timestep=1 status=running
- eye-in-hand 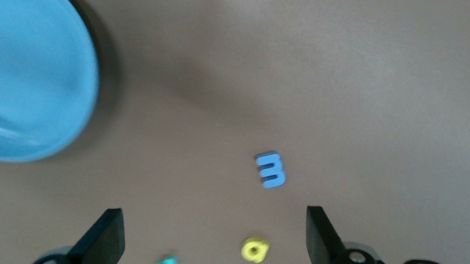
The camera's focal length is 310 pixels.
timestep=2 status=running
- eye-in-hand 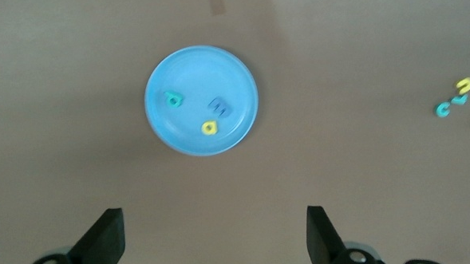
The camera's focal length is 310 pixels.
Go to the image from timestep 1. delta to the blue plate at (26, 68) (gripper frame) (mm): 209 to the left; 77 up; 162 forward
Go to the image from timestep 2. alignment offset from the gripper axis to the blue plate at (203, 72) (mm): 50 to the left; 69 up
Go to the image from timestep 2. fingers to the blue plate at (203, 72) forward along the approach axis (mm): 401
